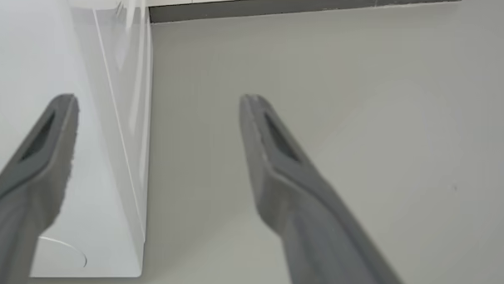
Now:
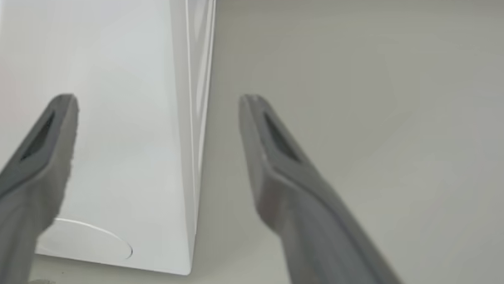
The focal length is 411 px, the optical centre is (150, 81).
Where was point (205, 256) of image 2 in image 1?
[153, 261]
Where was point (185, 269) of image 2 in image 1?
[137, 273]
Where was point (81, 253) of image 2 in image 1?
[41, 270]
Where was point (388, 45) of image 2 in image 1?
[303, 59]
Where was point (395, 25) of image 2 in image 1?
[308, 42]
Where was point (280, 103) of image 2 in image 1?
[214, 119]
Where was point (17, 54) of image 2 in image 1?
out of view
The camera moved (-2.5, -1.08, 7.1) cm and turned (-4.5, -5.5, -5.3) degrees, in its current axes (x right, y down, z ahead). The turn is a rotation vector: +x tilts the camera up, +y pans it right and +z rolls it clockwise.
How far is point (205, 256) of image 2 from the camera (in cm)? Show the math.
In image 1: (153, 261)
Lens distortion: small
Without the rotation = (153, 261) rotated by (4.5, 5.5, 5.3) degrees = (177, 226)
Shift in y = 226 - 256 = -30 px
Pixels from centre = 226 - 81 = 145 px
Depth = (focal length * move down - pixels from centre * move ahead) / shift = (411 * (-1.08) - 145 * 7.1) / (-30) = (-443.88 - 1029.5) / (-30) = -1473.38 / (-30) = 49.1 cm
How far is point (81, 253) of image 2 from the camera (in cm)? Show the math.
In image 1: (41, 270)
Lens distortion: small
Without the rotation = (41, 270) rotated by (4.5, 5.5, 5.3) degrees = (70, 220)
Shift in y = 220 - 253 = -33 px
Pixels from centre = 220 - 81 = 139 px
Depth = (focal length * move down - pixels from centre * move ahead) / shift = (411 * (-1.08) - 139 * 7.1) / (-33) = (-443.88 - 986.9) / (-33) = -1430.78 / (-33) = 43.4 cm
